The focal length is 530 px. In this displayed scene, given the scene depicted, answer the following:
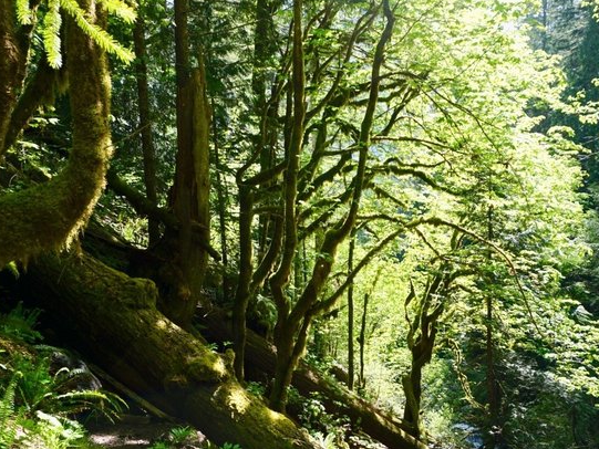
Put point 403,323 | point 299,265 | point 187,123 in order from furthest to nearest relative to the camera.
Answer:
point 403,323 → point 299,265 → point 187,123

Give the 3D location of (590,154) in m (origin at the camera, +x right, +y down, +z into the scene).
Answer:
(4.50, -1.08, 8.26)

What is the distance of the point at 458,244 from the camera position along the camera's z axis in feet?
47.6

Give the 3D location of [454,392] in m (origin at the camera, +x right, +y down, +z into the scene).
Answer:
(7.21, 7.80, 24.32)

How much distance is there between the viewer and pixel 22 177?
8257 mm

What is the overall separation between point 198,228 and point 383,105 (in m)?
6.93

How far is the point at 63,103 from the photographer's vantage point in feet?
36.8

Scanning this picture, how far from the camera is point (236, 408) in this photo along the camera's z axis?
6.75 m

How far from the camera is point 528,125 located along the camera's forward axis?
10.9m

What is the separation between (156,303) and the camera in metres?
8.97

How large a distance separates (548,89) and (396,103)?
330 centimetres

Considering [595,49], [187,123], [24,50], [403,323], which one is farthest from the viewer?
[595,49]

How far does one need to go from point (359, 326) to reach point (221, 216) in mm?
17491

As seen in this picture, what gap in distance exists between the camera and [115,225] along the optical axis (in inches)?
523

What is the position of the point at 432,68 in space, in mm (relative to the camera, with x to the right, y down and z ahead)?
(2077, -2435, 8443)

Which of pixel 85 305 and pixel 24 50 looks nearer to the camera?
pixel 24 50

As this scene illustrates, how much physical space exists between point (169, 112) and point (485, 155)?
6.97 m

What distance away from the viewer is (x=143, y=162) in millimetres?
11003

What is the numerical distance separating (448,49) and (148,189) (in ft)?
18.6

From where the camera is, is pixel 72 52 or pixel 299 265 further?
pixel 299 265

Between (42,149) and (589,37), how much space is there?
39804 mm

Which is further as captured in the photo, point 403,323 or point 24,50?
point 403,323

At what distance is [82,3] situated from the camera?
17.2 ft
